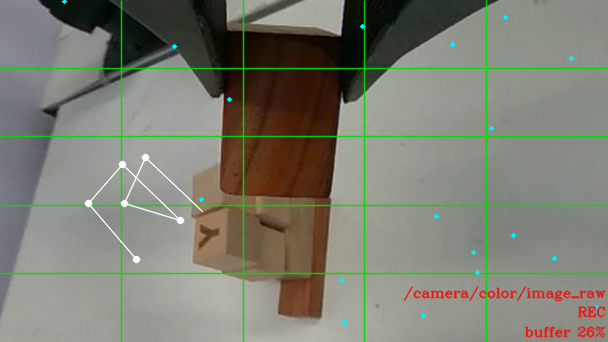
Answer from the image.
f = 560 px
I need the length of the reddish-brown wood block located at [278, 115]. About 0.042 m.
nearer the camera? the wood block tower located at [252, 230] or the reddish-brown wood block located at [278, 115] The reddish-brown wood block.
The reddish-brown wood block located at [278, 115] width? About 0.029 m.
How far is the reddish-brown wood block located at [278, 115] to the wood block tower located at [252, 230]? About 0.220 m.
